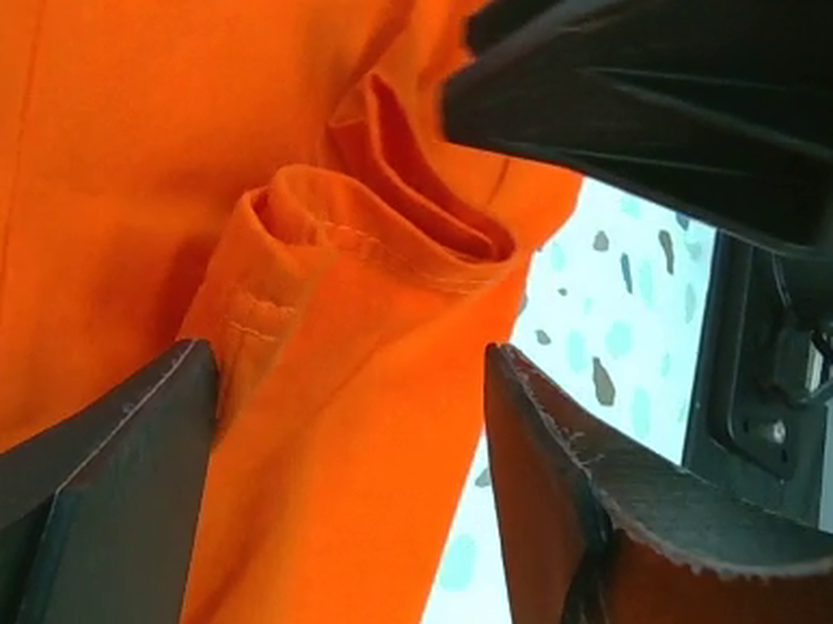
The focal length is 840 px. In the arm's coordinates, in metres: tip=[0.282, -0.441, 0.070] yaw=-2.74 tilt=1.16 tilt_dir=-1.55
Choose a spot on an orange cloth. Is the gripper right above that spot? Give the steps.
Orange cloth: pixel (74, 22)
Spot straight below the gripper: (284, 357)
Error right in the image ~ -0.036 m
Error up in the image ~ 0.066 m
Image right, in the arm's axes = (cos(yaw), sin(yaw)) = (cos(-2.74), sin(-2.74)) = (-0.920, -0.391)
Image up, in the arm's axes = (-sin(yaw), cos(yaw)) = (0.391, -0.920)
Move = error right * image right + error up * image up = -0.036 * (-0.920, -0.391) + 0.066 * (0.391, -0.920) = (0.059, -0.047) m
New position = tip + move = (0.282, -0.441) + (0.059, -0.047) = (0.341, -0.488) m
Length of the move = sqrt(0.059**2 + (-0.047)**2) = 0.075 m
Lined up (within 0.02 m)? 0.075 >= 0.02, so no
